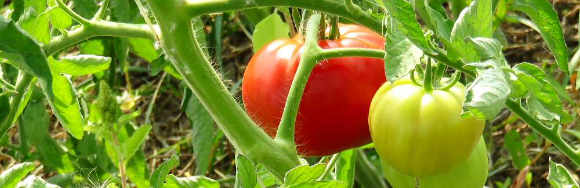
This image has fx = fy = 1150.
Q: the ripe red tomato at (322,91) how wide
In mm, please.
A: Around 87mm.
Q: Looking at this photo, what's the depth of the unripe green tomato at (421,127), in mm?
A: Around 606mm.
Q: Determine the physical width of the unripe green tomato at (421,127). In mm, please.
A: Around 59mm.
Q: How far does the ripe red tomato at (322,91) lie from the point of view of this shot, in mm?
A: Around 697mm.
Q: I'd like the distance from the camera to the green stem at (300,82). In mm, please.
A: Around 628mm.
Q: Estimate, in the real 3D scene, the distance from the unripe green tomato at (421,127) to the green stem at (300,82). In mm, please.
A: Around 71mm.
